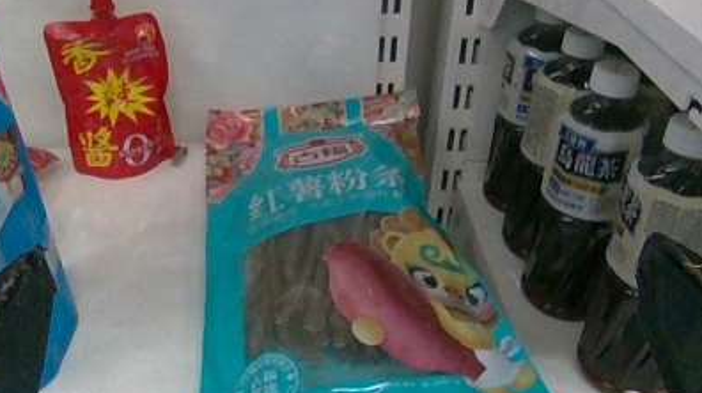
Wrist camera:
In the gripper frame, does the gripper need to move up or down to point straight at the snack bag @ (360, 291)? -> down
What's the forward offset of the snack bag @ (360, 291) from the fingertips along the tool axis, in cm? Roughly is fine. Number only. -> 26
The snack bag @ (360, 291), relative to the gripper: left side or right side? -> right
